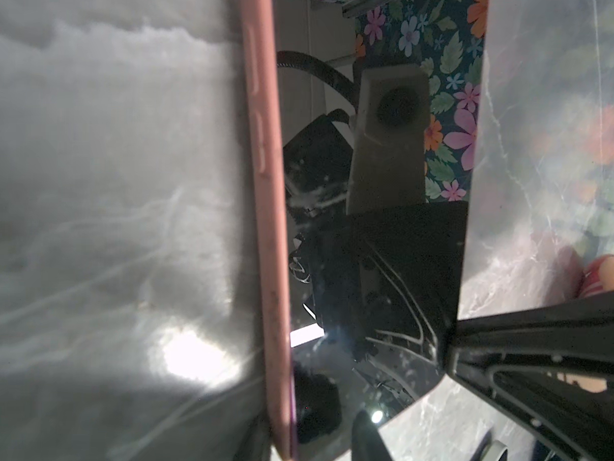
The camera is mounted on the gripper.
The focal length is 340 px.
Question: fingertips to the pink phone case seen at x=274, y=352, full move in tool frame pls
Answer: Left: 0.010 metres, up: 0.023 metres, forward: 0.005 metres

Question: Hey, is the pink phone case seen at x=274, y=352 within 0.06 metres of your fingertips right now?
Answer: Yes

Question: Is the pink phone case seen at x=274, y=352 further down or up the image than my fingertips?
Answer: Up

